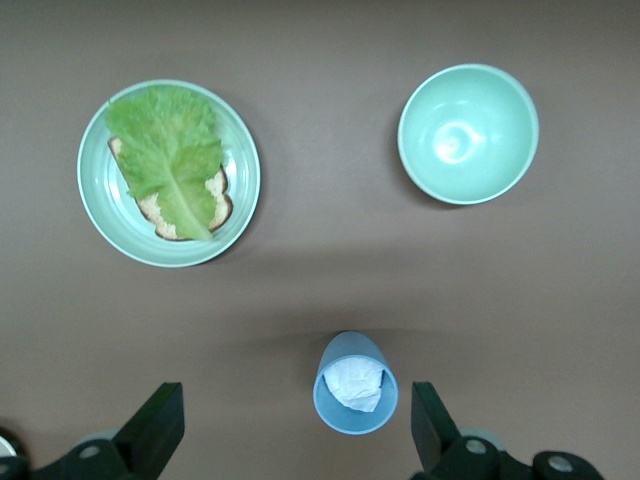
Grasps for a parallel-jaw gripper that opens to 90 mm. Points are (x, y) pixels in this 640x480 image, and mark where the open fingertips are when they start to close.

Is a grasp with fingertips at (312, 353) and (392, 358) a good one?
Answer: Yes

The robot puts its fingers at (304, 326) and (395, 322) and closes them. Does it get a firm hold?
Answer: No

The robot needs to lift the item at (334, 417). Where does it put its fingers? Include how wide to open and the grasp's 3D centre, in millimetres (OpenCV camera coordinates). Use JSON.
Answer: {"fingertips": [[312, 367], [392, 359]], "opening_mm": 90, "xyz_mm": [33, 134, 436]}

